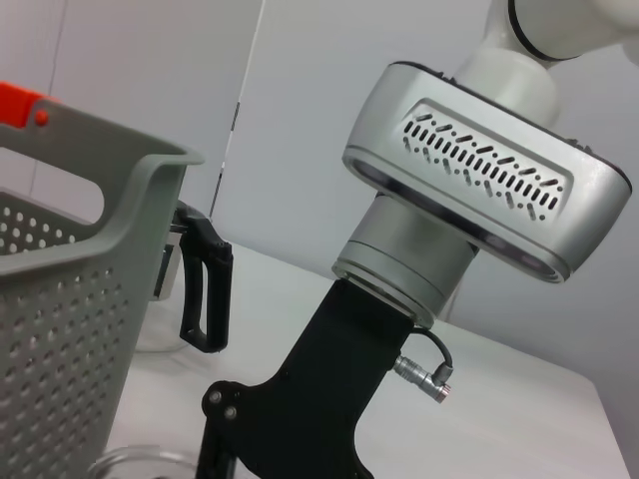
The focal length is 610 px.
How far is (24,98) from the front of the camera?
361 mm

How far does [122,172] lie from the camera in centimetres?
34.0

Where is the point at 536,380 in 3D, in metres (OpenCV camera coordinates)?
(0.257, 0.158, 0.705)

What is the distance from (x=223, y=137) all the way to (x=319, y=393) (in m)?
0.646

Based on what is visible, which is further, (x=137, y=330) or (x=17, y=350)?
(x=137, y=330)

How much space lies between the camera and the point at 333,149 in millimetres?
850

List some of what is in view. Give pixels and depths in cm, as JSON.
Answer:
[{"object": "black handle", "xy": [204, 290], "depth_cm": 50.6}]

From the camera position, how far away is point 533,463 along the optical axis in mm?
509

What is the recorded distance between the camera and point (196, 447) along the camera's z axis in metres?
0.396

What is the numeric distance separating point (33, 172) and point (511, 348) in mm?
602

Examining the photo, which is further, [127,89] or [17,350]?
[127,89]

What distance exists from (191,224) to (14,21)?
218 millimetres

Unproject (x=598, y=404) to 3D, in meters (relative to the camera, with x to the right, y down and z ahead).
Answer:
(0.321, 0.181, 0.690)

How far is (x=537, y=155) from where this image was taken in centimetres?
23.8

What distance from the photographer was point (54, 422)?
263mm

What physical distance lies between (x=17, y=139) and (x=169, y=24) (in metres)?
0.359

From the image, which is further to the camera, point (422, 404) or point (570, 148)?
point (422, 404)

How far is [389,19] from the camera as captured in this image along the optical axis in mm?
802
